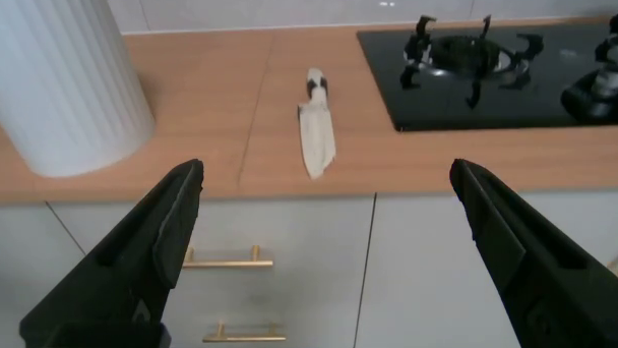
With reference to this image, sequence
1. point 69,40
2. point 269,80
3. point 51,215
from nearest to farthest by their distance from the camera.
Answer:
1. point 69,40
2. point 51,215
3. point 269,80

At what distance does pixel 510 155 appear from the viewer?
0.405 m

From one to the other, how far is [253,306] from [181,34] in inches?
23.65

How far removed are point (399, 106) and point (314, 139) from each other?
15.5 centimetres

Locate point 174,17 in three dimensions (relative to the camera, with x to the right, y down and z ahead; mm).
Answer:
(-340, -394, 834)

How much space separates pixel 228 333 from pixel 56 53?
0.570 metres

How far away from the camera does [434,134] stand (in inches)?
17.01

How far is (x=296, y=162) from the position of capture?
386 millimetres

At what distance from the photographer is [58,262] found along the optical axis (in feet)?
1.609

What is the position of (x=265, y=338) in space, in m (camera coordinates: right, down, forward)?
(-0.083, 0.313, 0.632)

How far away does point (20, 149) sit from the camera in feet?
1.234

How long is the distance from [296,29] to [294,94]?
0.324 m

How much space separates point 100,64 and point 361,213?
34.8 centimetres

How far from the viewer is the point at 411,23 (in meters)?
0.819

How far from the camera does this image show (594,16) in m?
0.837

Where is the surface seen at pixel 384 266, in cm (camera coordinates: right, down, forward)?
(11.9, 14.6, 53.0)

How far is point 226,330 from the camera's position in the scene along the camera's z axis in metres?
0.665

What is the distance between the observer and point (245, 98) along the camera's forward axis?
505mm

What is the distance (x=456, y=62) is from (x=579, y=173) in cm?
27.9

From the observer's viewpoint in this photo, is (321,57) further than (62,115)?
Yes

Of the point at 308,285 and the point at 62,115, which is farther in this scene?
the point at 308,285

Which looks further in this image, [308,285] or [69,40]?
[308,285]

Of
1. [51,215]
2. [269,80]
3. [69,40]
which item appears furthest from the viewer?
[269,80]
